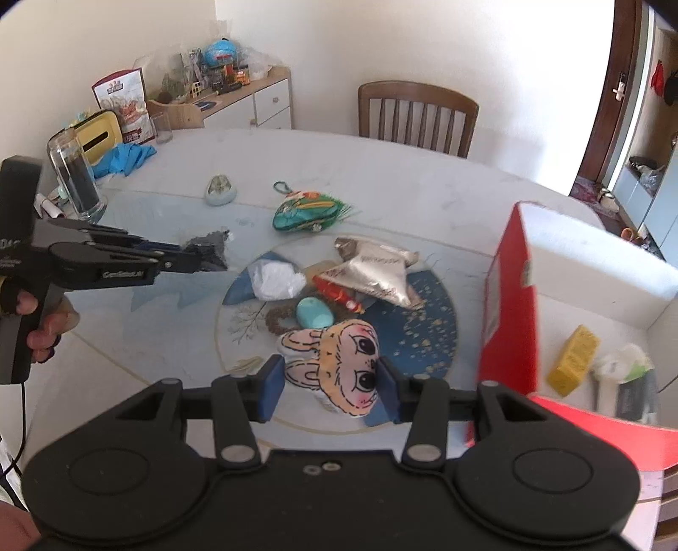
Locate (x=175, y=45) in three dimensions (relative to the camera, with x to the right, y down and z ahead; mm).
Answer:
(-568, -880, 775)

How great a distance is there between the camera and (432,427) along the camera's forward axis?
0.07 meters

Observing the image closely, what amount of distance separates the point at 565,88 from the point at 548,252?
110.2 centimetres

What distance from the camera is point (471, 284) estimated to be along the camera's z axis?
345mm

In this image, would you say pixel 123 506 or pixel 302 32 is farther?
pixel 302 32

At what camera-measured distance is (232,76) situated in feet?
3.17

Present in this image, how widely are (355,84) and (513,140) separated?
0.69m

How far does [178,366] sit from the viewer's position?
27.7 centimetres

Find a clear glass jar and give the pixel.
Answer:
(76, 174)

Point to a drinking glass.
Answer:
[162, 127]

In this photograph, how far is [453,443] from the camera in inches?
8.70

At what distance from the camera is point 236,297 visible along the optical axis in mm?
336

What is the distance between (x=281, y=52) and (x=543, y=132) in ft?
3.75

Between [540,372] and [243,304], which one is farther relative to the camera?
[243,304]

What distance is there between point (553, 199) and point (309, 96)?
3.612ft

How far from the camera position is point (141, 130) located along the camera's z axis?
680mm

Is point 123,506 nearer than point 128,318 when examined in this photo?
Yes

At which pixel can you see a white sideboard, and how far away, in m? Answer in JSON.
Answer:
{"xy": [263, 102], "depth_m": 1.014}

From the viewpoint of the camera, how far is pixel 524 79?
2.736 ft

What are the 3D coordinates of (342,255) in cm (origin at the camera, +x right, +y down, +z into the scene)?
(1.0, -3.8, 34.3)
